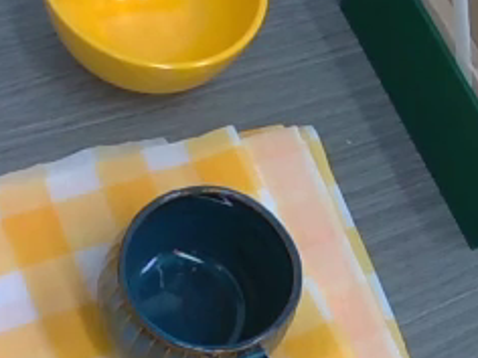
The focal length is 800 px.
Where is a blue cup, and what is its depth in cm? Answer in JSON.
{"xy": [199, 286], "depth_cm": 38.3}
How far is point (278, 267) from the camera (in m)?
0.349
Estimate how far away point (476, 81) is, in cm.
40.0
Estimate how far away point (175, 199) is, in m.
0.336
